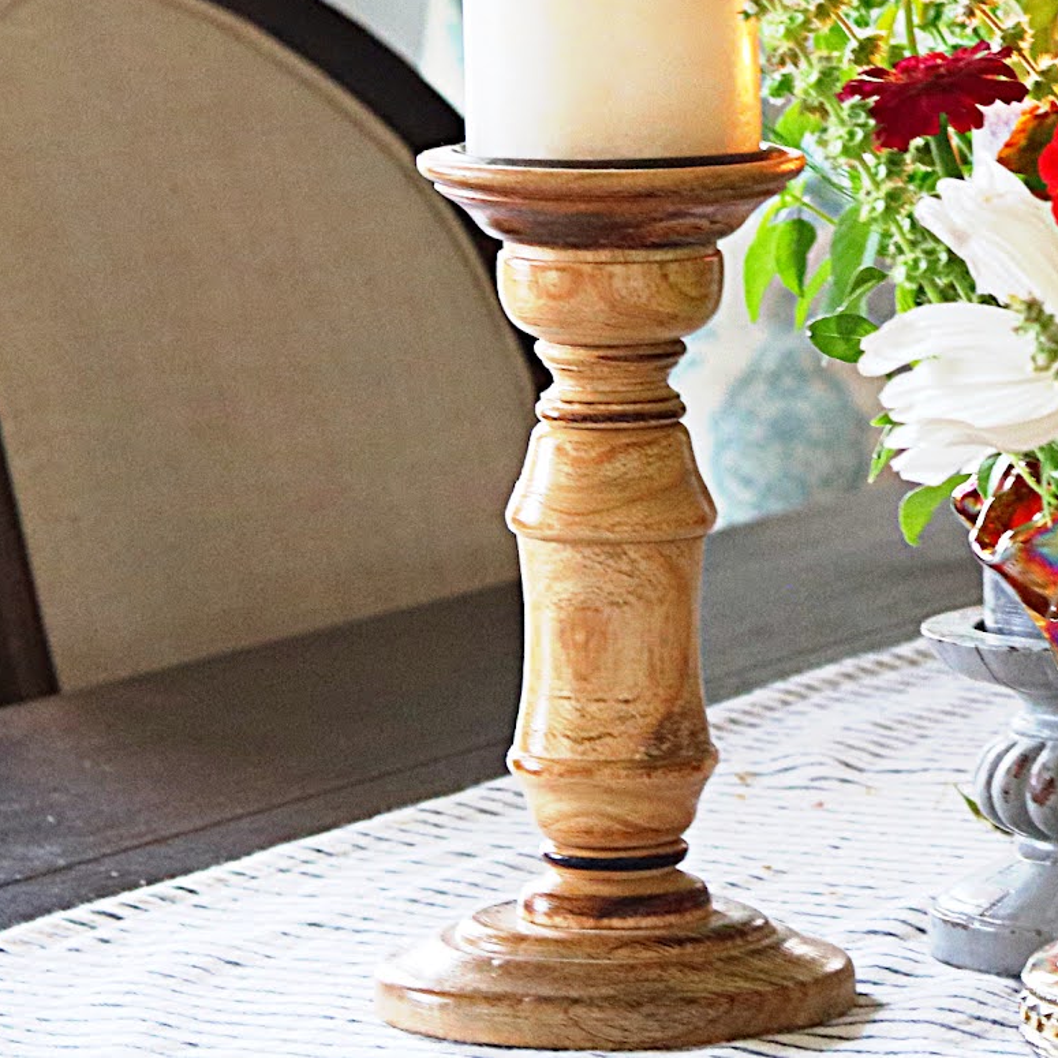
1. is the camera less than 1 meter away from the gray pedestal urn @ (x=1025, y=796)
nope
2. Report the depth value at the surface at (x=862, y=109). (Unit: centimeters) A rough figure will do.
155 centimeters
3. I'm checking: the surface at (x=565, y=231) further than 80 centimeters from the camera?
yep
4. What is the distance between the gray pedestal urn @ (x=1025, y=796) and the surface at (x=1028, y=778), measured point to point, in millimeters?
5 millimeters
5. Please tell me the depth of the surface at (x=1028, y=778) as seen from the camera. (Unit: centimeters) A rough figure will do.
167 centimeters
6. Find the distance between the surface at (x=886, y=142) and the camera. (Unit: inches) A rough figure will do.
60 inches
